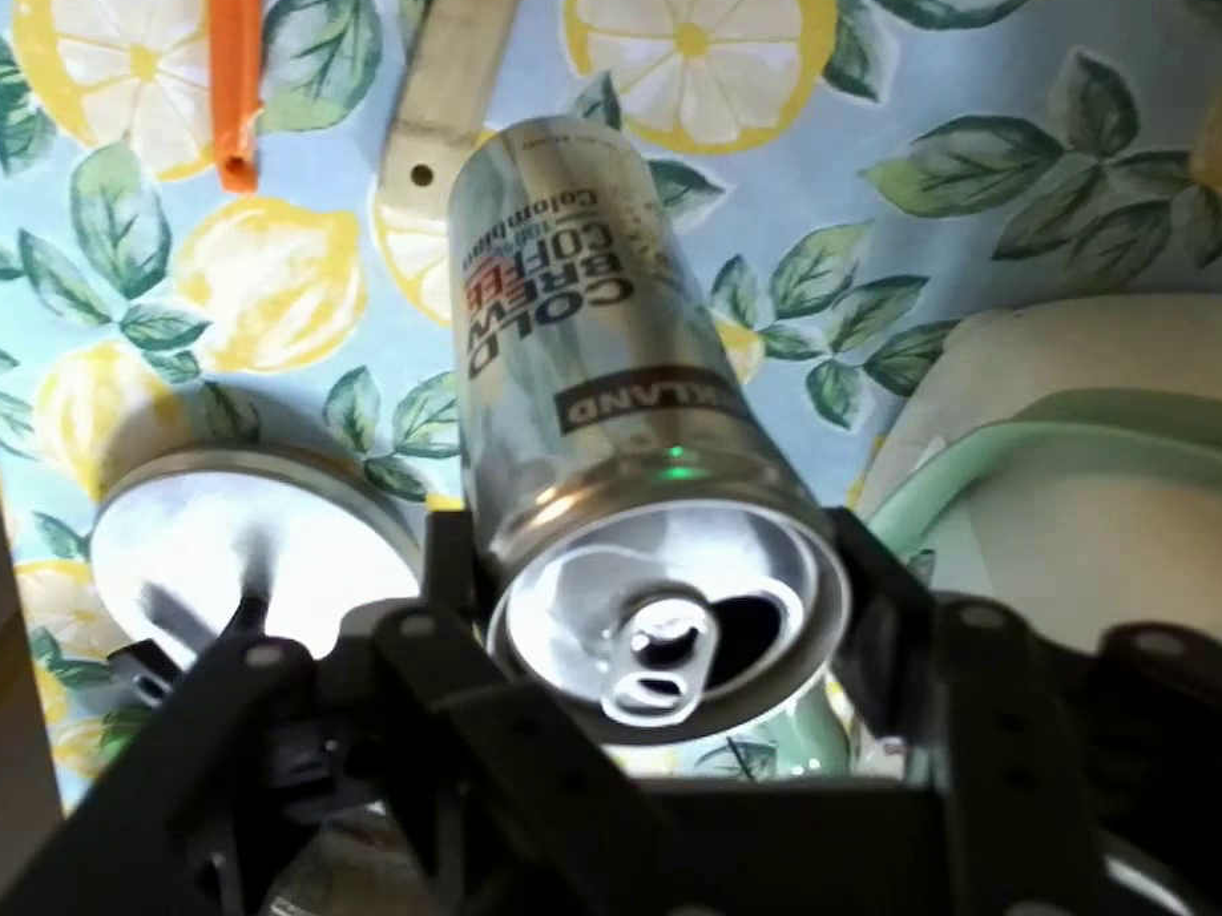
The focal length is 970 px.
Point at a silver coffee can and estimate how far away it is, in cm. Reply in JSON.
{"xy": [608, 344], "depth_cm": 15.3}
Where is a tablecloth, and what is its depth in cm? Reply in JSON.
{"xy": [273, 283], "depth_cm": 35.8}
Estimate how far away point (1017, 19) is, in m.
0.27
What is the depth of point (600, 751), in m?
0.09
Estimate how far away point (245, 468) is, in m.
0.39
